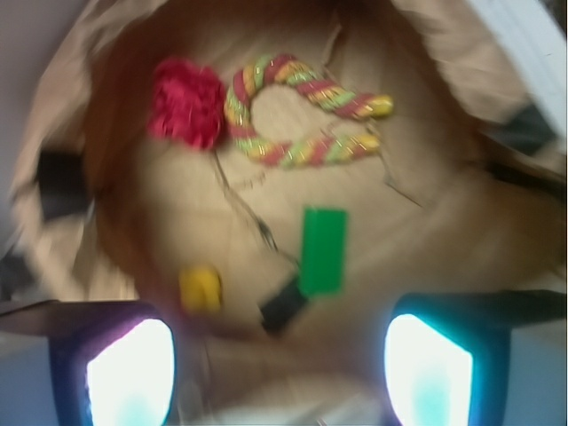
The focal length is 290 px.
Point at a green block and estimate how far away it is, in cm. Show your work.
Pixel: (323, 250)
Endpoints: (301, 251), (343, 254)
Size in the image = sqrt((343 - 301)^2 + (254 - 251)^2) = 42 px
True size: about 3.1 cm
Distance = focal length * true size / size in the image = 290 * 3.1 / 42 = 21.4 cm
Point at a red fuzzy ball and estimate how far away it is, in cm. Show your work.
Pixel: (185, 102)
Endpoints: (153, 99), (223, 108)
Size in the image = sqrt((223 - 153)^2 + (108 - 99)^2) = 71 px
True size: about 4.4 cm
Distance = focal length * true size / size in the image = 290 * 4.4 / 71 = 18.0 cm
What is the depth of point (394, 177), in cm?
20.5
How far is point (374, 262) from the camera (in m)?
0.22
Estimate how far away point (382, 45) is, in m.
0.19
